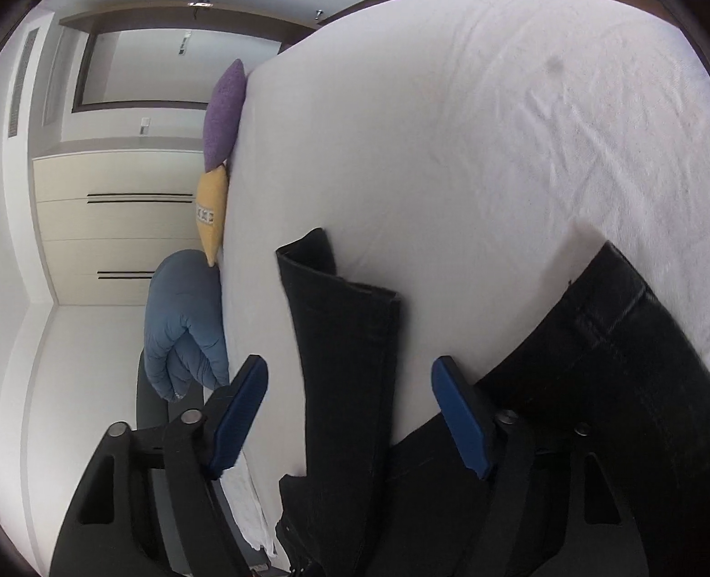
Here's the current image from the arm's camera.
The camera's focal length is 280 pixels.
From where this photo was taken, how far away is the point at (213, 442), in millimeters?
63mm.
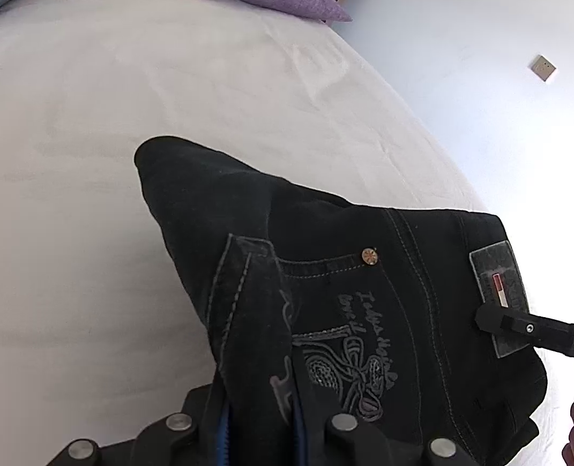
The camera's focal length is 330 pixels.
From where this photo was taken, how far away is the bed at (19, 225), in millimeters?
222mm.
